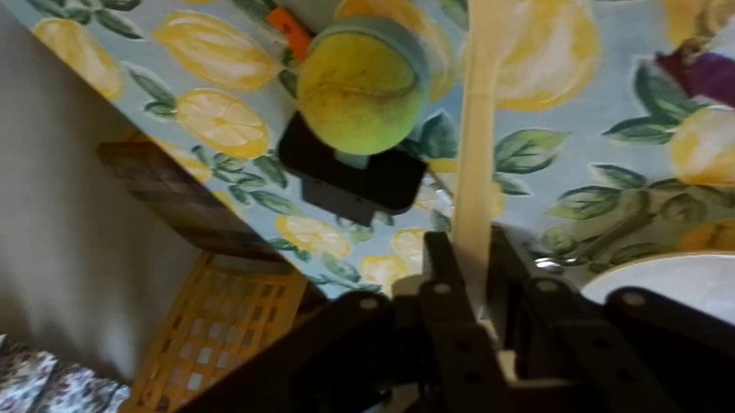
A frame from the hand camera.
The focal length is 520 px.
- Need the closer of the surface at column 260, row 72 and the surface at column 633, row 33 to the camera. Answer in a sentence.
- The surface at column 633, row 33 is closer.
- Need the closer of the surface at column 205, row 220 and the surface at column 537, row 194 to the camera. Answer in a sentence.
- The surface at column 537, row 194 is closer.
- Need the closer of the surface at column 275, row 345 and the surface at column 265, row 133 to the camera. Answer in a sentence.
- The surface at column 275, row 345 is closer.
- Work out how far the surface at column 537, row 194 is from the surface at column 633, row 33. No need to be exact. Answer in a sentence.
- I'd say 14 cm.
- the depth at the surface at column 24, row 164? No need to be exact. Answer in a sentence.
- The surface at column 24, row 164 sits about 128 cm away.
- Estimate, in the real 3D scene, the distance from the surface at column 265, row 133 to the surface at column 24, row 164. No need to be exact. Tell me briefly.
- 115 cm
